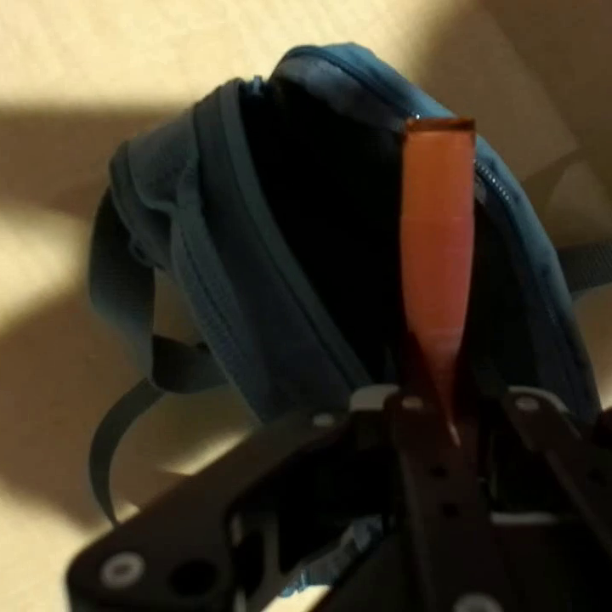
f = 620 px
**Question:** So how far away from us is the orange stick in this picture?
**Answer:** Roughly 0.143 m

**Question:** What's the minimum gripper opening that fits around the orange stick?
**Answer:** Roughly 0.016 m

**Question:** What's your best estimate of how long the orange stick is?
**Answer:** Roughly 0.064 m

